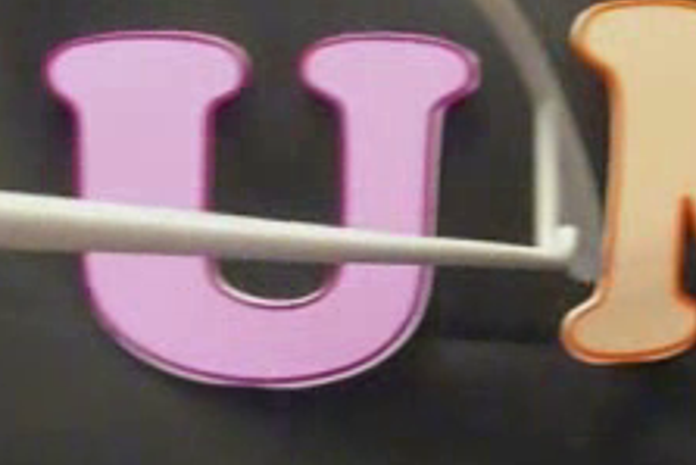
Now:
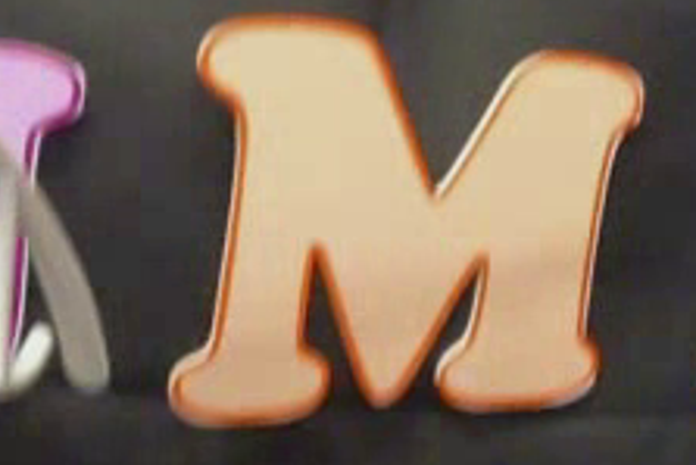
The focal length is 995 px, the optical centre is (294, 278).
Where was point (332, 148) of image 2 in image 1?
[693, 111]
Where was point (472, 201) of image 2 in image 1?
out of view
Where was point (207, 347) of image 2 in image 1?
[595, 295]
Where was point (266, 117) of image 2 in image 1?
[634, 86]
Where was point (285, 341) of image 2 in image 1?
[663, 287]
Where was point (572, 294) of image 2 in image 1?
out of view
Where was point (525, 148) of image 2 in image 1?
out of view
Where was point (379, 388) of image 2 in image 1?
out of view
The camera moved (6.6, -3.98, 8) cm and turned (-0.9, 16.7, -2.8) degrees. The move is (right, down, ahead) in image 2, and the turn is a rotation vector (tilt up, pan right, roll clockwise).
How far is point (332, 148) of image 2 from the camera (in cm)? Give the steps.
Same point in image 1: (693, 111)
Lens distortion: too large to triangulate
Estimated depth ≈ 61.7 cm
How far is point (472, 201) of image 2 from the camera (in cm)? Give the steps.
Same point in image 1: out of view, so can't triangulate
Estimated depth ≈ 65.2 cm
